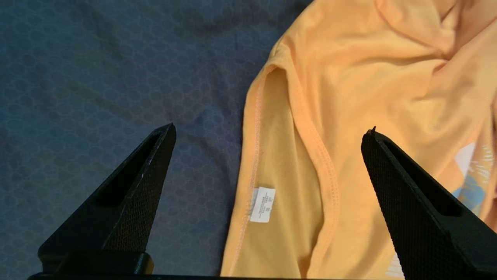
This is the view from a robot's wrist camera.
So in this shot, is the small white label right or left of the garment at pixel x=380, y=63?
Left.
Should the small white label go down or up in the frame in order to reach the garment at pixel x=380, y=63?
Up.
